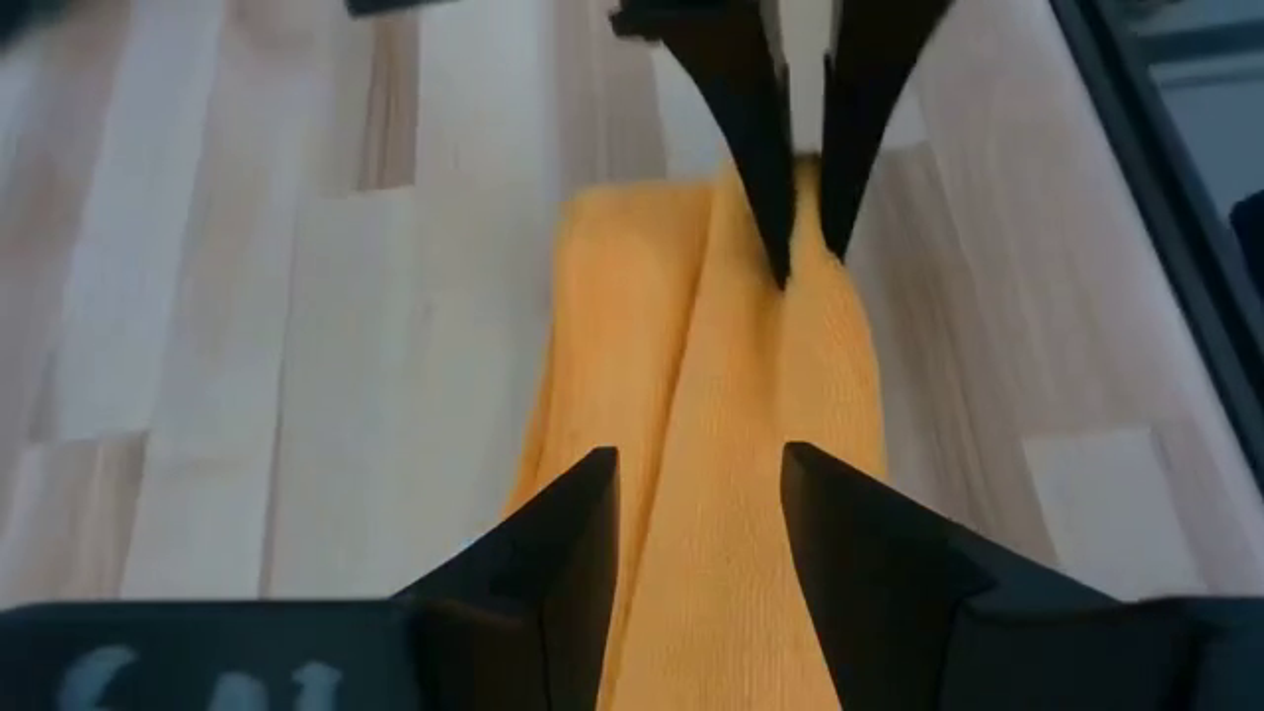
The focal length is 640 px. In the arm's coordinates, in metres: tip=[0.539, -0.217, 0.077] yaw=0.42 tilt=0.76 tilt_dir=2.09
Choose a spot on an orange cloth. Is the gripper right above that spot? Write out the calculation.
Orange cloth: at (713, 366)
Spot straight below the gripper: (701, 531)
Offset right in the picture ~ 0.005 m
Offset up in the picture ~ 0.045 m
Picture right, in the arm's axes = (cos(yaw), sin(yaw)) = (cos(0.42), sin(0.42)) = (0.913, 0.408)
Picture up, in the arm's axes = (-sin(yaw), cos(yaw)) = (-0.408, 0.913)
Move = offset right * picture right + offset up * picture up = 0.005 * (0.913, 0.408) + 0.045 * (-0.408, 0.913) = (-0.014, 0.043) m
Goal = tip + move = (0.539, -0.217) + (-0.014, 0.043) = (0.525, -0.174) m
Length of the move = sqrt((-0.014)**2 + 0.043**2) = 0.045 m
Lined up (within 0.02 m)? 0.045 >= 0.02, so no
